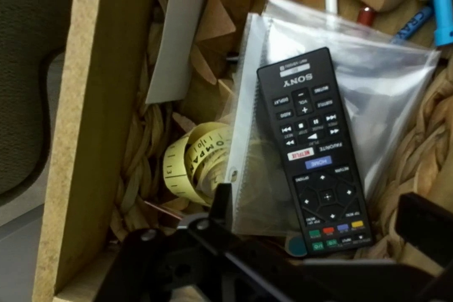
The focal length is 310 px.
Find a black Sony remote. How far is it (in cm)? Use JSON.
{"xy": [318, 147], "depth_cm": 18.6}
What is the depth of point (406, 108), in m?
0.192
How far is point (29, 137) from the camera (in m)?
0.266
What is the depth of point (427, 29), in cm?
19.8
